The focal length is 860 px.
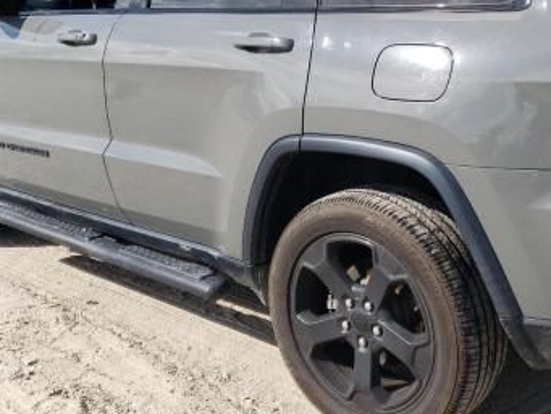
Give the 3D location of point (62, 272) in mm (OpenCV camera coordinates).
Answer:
(-1080, 331, 4542)

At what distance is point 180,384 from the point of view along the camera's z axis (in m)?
3.33

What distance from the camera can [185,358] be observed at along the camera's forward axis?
353 cm

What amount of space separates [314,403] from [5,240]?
2.71 meters

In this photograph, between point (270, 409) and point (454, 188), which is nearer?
point (454, 188)

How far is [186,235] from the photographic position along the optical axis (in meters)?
3.41

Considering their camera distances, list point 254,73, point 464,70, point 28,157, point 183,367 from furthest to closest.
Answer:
point 28,157, point 183,367, point 254,73, point 464,70

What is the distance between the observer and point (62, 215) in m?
4.13

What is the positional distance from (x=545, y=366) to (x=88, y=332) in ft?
6.78

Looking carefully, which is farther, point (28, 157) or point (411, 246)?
point (28, 157)

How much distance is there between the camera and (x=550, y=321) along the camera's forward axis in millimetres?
2377

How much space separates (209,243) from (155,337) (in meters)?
0.63

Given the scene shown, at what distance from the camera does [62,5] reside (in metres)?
4.18

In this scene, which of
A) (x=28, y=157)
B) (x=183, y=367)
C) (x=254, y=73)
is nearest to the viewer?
(x=254, y=73)

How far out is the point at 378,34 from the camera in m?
2.58

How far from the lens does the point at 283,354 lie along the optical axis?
308cm

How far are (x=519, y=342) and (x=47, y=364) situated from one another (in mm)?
1936

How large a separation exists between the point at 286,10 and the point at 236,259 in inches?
36.0

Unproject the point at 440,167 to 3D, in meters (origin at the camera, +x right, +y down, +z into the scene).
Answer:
(0.47, -0.11, 2.43)

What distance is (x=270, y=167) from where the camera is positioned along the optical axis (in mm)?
2900

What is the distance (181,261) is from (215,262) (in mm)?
261

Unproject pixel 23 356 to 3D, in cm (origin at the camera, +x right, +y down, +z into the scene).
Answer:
(-101, 60, 361)

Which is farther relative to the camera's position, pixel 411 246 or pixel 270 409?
pixel 270 409
